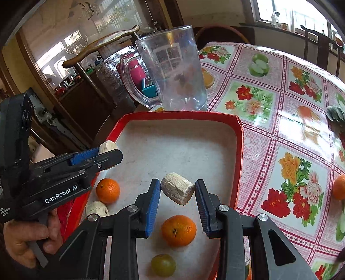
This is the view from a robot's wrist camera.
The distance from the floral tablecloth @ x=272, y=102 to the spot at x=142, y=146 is 250 mm.
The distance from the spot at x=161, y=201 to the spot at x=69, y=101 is 1072 mm.
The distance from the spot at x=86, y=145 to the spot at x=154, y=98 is 1122 mm.
